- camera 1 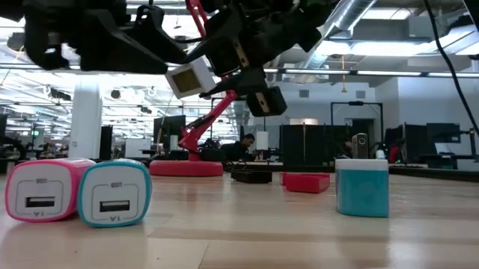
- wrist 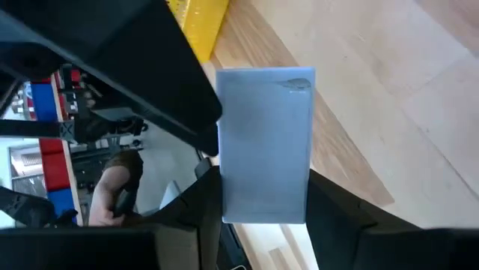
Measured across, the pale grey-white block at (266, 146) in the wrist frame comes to 3 centimeters.
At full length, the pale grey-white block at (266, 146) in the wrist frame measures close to 6 centimeters.
